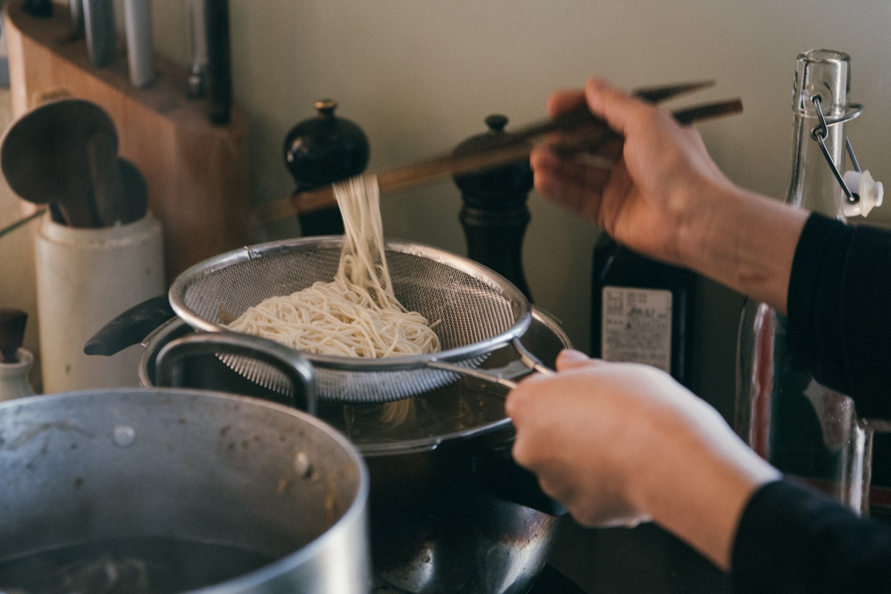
the white ceramic utensil holder at (92,296) width across (millimeters): 93
proximity winner the wooden chopsticks at (503,148) vs the white ceramic utensil holder at (92,296): wooden chopsticks
distance from camera to the glass bottle at (763,352) (millimeters): 865
the black pepper grinder at (495,207) range from camera (millimeters): 959
